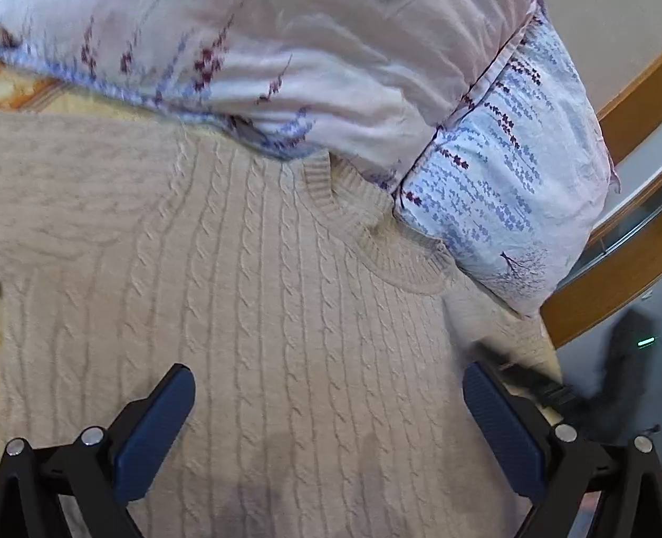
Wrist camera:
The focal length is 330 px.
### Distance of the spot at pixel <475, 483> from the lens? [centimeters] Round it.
approx. 19 centimeters

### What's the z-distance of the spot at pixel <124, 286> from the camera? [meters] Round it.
approx. 0.12 meters

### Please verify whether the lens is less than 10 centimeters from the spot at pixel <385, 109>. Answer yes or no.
no

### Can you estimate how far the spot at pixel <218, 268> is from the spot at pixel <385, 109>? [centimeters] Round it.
approx. 20 centimeters

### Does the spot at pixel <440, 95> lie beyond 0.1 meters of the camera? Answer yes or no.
yes

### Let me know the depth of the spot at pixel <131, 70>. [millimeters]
approx. 174 millimeters

